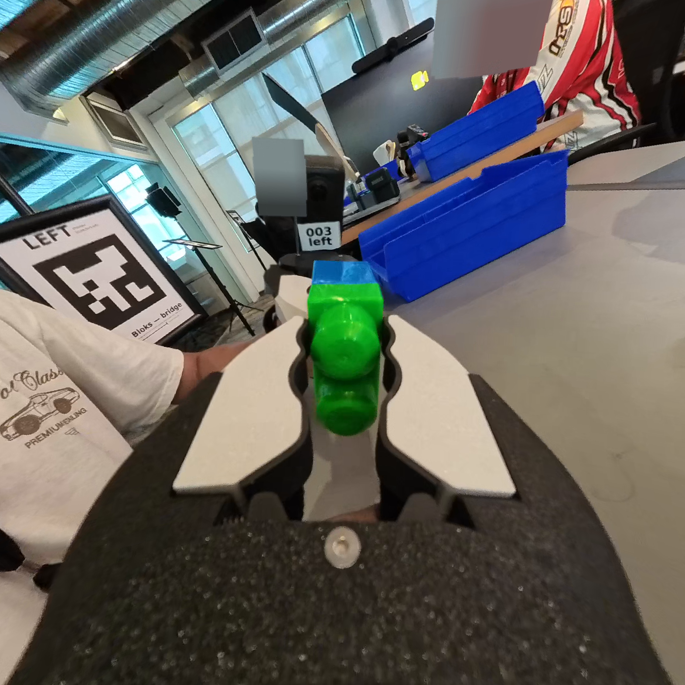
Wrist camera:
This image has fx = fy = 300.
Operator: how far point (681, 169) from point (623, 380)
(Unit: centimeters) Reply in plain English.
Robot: The distance of point (681, 169) from point (623, 380) is about 46.8 centimeters.
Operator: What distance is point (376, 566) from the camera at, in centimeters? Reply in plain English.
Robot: The z-distance from the camera to point (376, 566) is 4.7 centimeters.
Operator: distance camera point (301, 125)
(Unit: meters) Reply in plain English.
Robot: The z-distance from the camera to point (301, 125) is 4.457 meters.
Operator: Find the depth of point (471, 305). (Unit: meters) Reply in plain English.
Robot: The range from the camera to point (471, 305) is 0.379 meters.
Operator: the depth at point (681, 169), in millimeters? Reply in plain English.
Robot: Point (681, 169) lies at roughly 429 millimeters from the camera.
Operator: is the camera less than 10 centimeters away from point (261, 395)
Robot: Yes.
